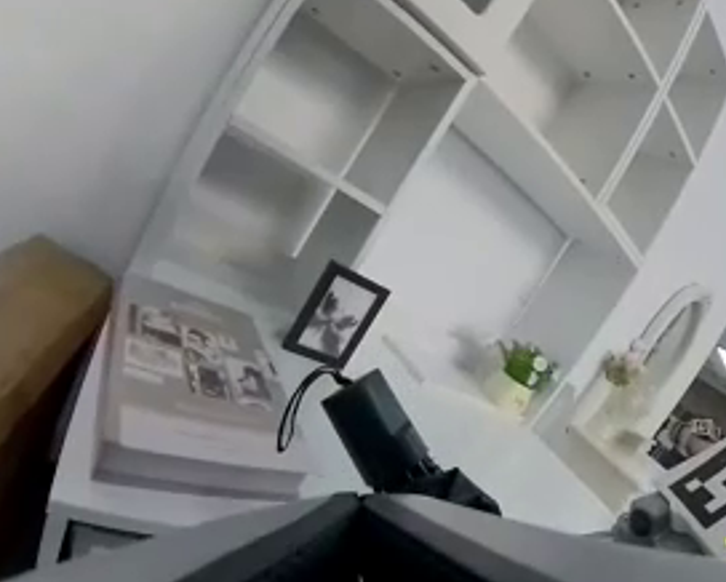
Do you think point [508, 78] or the umbrella at pixel [401, 441] is closer to the camera? Answer: the umbrella at pixel [401, 441]
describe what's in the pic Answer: A tilted wrist-camera view shows a white desk with mostly empty shelves above it, holding a large printed box or book, a dark-framed picture, a black object with a wrist strap, a small potted plant and a mirror.
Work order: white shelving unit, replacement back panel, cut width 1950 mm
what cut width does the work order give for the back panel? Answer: The work order gives a cut width of 1950 mm.
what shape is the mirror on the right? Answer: It looks oval.
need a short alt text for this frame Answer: Tilted view of a white desk and shelving unit with a large box, a framed picture and a potted plant.
